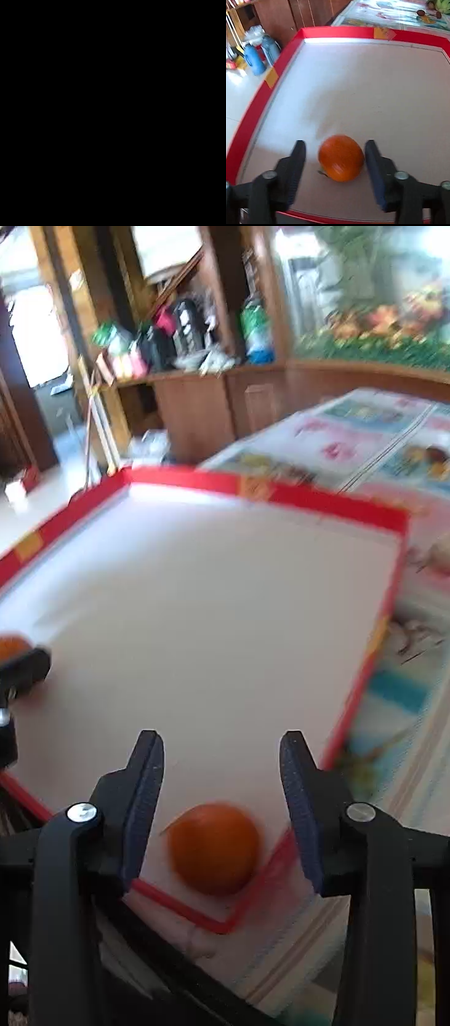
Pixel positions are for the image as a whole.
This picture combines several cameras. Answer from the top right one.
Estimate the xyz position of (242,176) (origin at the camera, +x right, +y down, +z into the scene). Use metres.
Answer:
(-0.094, 0.065, 0.131)

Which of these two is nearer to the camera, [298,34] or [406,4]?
[298,34]

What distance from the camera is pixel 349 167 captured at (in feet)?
0.341

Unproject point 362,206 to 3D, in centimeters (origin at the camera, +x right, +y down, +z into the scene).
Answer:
(2.0, 7.5, 11.2)

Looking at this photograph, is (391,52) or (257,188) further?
(391,52)

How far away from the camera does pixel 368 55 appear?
0.229 meters

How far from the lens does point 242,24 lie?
1.479m

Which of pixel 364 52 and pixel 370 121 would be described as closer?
pixel 370 121

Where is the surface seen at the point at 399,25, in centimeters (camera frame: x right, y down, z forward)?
(14.0, -19.5, 31.3)

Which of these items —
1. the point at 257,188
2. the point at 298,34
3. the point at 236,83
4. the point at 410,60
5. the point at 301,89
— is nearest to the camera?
the point at 257,188

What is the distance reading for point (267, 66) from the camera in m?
1.595

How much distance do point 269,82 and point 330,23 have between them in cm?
23.4

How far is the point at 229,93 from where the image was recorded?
1457mm

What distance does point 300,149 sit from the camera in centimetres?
10.2

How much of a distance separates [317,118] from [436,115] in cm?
13.0

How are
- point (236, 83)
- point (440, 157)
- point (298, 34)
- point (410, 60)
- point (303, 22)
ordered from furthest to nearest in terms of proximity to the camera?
point (236, 83) > point (303, 22) > point (298, 34) > point (410, 60) > point (440, 157)

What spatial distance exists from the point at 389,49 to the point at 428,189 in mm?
224

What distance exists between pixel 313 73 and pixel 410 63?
140mm

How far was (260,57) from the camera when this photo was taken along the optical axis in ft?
4.939

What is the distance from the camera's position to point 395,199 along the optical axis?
0.066 meters

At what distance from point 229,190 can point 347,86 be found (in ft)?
0.530

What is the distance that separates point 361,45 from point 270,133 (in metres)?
0.194

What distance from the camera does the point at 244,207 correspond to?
2.42 inches
